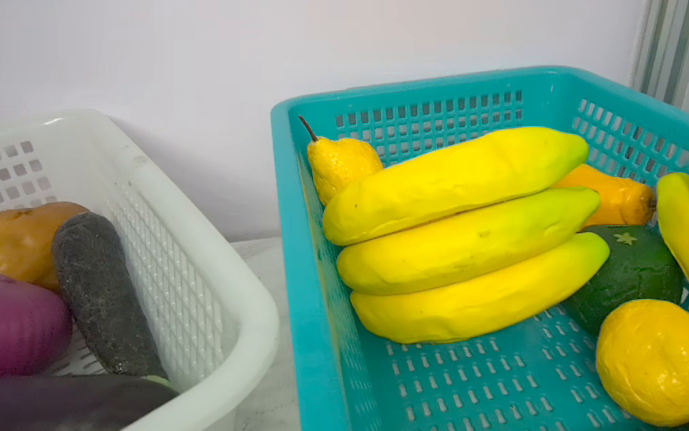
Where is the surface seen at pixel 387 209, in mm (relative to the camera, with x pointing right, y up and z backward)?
(23, 2, -238)

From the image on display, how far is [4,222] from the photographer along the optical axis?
31.9cm

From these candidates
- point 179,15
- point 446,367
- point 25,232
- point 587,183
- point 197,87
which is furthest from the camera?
point 197,87

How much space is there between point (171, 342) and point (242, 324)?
0.395 ft

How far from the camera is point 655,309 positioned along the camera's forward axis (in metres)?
0.21

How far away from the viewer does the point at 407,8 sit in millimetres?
370

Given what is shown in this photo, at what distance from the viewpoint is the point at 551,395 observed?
0.23m

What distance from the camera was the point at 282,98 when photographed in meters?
0.40

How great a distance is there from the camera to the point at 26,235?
0.32 meters

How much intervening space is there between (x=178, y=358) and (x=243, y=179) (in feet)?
0.67

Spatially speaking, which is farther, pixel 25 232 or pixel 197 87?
pixel 197 87

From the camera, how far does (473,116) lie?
15.26 inches

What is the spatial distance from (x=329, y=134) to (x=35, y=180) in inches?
9.10

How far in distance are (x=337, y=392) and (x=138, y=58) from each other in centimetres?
33.5

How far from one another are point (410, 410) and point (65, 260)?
224 millimetres

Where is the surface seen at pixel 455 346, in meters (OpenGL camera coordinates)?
(0.067, -0.074, -0.266)

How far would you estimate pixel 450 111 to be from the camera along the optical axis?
0.39m

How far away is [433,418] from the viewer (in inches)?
9.06

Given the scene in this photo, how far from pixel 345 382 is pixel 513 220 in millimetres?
131

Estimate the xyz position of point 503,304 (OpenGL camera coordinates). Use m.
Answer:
(0.084, -0.044, -0.234)

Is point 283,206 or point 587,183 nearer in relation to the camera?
point 283,206

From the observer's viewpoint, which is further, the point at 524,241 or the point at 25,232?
the point at 25,232

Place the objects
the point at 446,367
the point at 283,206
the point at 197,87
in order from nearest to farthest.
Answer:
1. the point at 283,206
2. the point at 446,367
3. the point at 197,87
